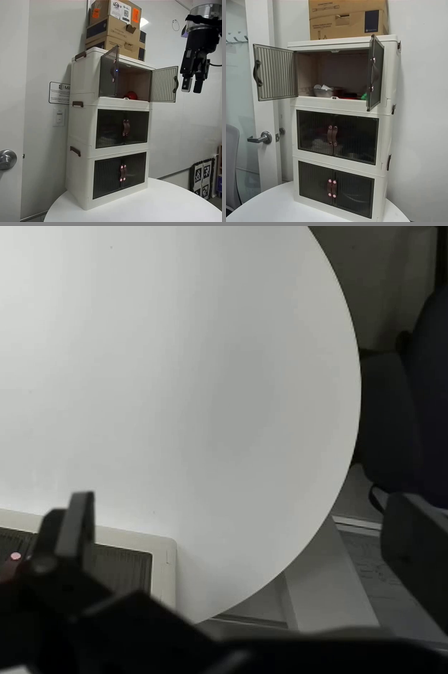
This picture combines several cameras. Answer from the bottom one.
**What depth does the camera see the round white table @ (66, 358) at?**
Approximately 74.1 centimetres.

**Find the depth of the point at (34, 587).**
Approximately 10.3 centimetres.

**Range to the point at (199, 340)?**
Approximately 74.6 centimetres.

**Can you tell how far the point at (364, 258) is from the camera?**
Approximately 139.9 centimetres.

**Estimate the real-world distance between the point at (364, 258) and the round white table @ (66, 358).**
Approximately 94.0 centimetres.

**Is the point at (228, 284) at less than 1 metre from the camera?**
Yep.

